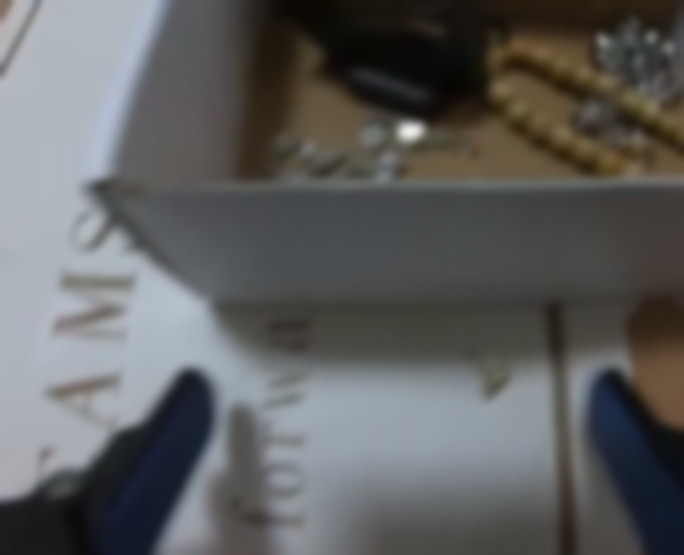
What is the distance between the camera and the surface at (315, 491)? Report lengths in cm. Approx. 13 centimeters
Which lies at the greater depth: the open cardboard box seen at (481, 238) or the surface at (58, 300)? The surface at (58, 300)
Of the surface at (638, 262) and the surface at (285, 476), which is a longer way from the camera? The surface at (285, 476)
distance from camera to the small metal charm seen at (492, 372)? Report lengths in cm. Approx. 14 centimeters
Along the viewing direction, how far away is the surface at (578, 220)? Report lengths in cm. Approx. 9 centimeters
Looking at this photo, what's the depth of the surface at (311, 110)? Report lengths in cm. Approx. 17 centimeters
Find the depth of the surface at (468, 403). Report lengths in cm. Approx. 14 centimeters
